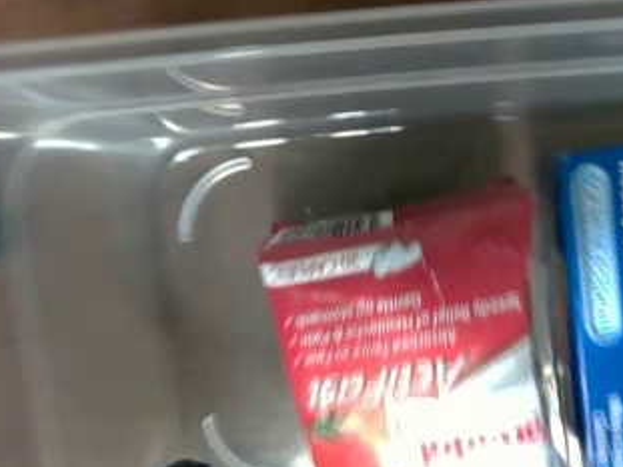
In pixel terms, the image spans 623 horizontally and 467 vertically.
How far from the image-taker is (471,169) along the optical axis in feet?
0.620

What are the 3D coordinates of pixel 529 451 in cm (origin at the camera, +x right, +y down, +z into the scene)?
(5.6, 5.6, 15.8)

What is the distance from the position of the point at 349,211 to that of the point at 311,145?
22mm

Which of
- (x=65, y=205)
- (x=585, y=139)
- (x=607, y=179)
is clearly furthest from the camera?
(x=65, y=205)

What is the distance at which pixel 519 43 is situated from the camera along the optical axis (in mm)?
184

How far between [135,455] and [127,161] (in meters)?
0.091

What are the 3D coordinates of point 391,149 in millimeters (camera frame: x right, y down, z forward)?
(24, -25, 192)

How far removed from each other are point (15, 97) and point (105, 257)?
0.170 ft

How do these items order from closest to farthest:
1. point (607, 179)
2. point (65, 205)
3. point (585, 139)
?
point (607, 179) < point (585, 139) < point (65, 205)

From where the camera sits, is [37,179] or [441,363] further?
[37,179]

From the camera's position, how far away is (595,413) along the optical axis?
15.9 cm

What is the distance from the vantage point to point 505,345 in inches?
6.10

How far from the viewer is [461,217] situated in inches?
6.17

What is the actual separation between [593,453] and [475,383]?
0.041m

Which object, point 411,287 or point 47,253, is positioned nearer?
point 411,287

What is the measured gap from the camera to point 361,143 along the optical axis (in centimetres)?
19.3

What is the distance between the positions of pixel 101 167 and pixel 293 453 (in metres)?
0.104

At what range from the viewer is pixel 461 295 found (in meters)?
0.156

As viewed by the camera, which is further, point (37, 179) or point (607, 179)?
point (37, 179)

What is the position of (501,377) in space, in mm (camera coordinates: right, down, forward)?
(48, 36, 156)

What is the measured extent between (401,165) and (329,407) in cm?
7.3

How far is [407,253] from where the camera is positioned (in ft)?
0.518

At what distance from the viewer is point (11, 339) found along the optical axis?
213mm
